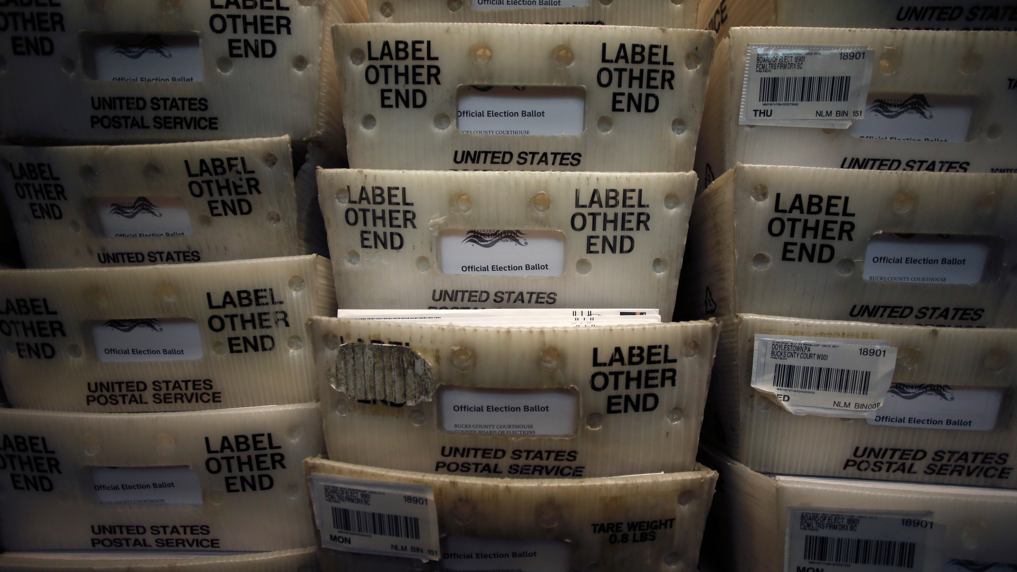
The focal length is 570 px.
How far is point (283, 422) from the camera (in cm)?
38.8
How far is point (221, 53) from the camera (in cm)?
38.6
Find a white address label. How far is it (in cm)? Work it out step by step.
Location: (824, 373)
Edge pixels: (753, 368), (892, 379)
Apparent size = √((892 − 753)² + (379 − 368)²) = 139 px
Physical size ≈ 8.5 cm
Depth = focal length × physical size ÷ apparent size = 570 × 8.5 ÷ 139 = 34.9 cm
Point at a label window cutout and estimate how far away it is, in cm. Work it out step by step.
Location: (509, 411)
Edge pixels: (438, 407), (578, 413)
Apparent size = √((578 − 438)² + (413 − 407)²) = 140 px
Physical size ≈ 8.5 cm
Depth = focal length × physical size ÷ apparent size = 570 × 8.5 ÷ 140 = 34.6 cm
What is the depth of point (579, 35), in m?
0.361
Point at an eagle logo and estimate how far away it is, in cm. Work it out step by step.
Location: (494, 237)
Edge pixels: (463, 239), (525, 235)
Apparent size = √((525 − 463)² + (239 − 235)²) = 62 px
Physical size ≈ 4.0 cm
Depth = focal length × physical size ÷ apparent size = 570 × 4.0 ÷ 62 = 36.8 cm
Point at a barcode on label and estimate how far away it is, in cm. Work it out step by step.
Location: (859, 552)
Edge pixels: (805, 547), (913, 555)
Apparent size = √((913 − 805)² + (555 − 547)²) = 108 px
Physical size ≈ 6.6 cm
Depth = focal length × physical size ÷ apparent size = 570 × 6.6 ÷ 108 = 34.8 cm
